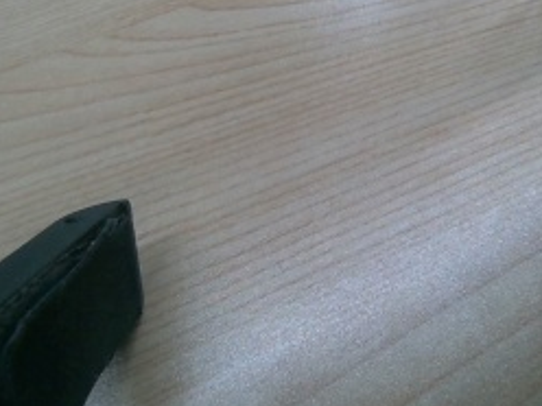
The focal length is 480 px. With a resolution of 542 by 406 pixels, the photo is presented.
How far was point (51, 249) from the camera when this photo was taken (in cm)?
7.0

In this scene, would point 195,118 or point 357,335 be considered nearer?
point 357,335

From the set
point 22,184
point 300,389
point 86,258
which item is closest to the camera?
point 86,258

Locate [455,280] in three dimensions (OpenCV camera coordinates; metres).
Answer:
(0.040, 0.017, 0.099)

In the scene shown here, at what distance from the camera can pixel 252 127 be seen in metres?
0.119

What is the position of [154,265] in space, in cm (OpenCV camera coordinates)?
(-2.5, 1.4, 10.7)

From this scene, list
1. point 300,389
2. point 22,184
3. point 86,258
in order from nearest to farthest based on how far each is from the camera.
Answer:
point 86,258 → point 300,389 → point 22,184

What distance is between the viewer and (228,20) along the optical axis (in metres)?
0.134

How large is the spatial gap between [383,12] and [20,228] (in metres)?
0.109

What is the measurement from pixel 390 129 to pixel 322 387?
6.2 centimetres

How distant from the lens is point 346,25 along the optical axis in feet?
0.428

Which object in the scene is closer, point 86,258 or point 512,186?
point 86,258

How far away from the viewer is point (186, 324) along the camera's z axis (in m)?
0.101

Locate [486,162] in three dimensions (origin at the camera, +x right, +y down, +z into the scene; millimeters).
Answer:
(52, -10, 109)

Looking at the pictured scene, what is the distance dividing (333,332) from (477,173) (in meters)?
0.051

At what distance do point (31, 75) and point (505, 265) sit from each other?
12.8 cm

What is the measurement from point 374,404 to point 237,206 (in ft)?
0.168

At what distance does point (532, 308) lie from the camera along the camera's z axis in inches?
3.73

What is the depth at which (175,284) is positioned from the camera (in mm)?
105

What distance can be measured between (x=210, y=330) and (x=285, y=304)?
0.016m

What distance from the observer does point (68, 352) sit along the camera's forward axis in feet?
0.228

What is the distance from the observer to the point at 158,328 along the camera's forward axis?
101 mm
